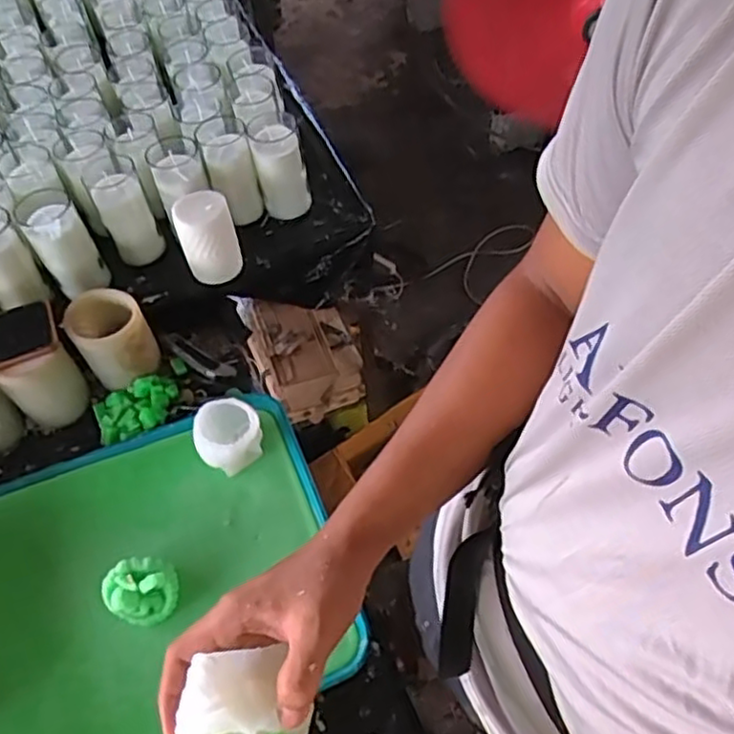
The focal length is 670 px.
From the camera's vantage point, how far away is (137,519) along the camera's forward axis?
0.74 m

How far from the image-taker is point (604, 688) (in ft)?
1.15

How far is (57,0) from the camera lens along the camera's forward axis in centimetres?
108.1

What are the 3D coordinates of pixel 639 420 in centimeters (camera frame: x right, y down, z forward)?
(12.8, 2.5, 31.5)

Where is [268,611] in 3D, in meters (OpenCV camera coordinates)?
(-0.061, 0.152, 0.419)

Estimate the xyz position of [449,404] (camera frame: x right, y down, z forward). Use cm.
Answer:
(5.8, 2.6, 47.1)

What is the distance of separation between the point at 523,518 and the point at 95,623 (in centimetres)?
49.1

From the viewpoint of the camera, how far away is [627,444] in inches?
12.77

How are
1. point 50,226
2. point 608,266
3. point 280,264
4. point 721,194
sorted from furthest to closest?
point 280,264 > point 50,226 > point 608,266 > point 721,194

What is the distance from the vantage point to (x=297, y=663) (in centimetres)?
38.9

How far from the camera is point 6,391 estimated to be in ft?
2.48

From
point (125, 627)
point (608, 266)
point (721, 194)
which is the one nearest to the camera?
point (721, 194)

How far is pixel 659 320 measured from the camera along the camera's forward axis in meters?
0.29

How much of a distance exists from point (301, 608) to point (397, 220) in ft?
5.44

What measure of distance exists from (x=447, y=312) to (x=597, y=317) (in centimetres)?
142.9

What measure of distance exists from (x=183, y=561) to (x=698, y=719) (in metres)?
0.53

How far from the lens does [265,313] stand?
49.96 inches

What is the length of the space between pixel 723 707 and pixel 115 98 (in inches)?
38.11

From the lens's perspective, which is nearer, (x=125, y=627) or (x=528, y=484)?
(x=528, y=484)

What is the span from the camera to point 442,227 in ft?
6.45

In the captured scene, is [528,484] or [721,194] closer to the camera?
[721,194]

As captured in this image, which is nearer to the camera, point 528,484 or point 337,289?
point 528,484

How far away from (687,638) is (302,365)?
3.146ft
